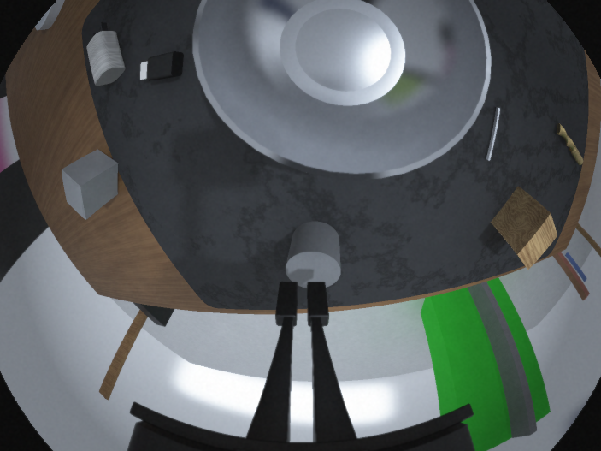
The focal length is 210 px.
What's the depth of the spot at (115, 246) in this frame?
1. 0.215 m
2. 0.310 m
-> 1. 0.215 m
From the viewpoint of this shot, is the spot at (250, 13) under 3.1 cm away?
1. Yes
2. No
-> 2. No
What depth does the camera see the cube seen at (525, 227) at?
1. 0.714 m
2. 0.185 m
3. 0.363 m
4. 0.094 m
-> 4. 0.094 m
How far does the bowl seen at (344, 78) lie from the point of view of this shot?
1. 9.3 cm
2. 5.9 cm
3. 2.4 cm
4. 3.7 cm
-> 1. 9.3 cm
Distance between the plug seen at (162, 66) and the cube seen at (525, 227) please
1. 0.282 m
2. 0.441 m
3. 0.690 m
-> 1. 0.282 m
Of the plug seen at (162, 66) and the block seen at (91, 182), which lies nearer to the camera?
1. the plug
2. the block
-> 1. the plug
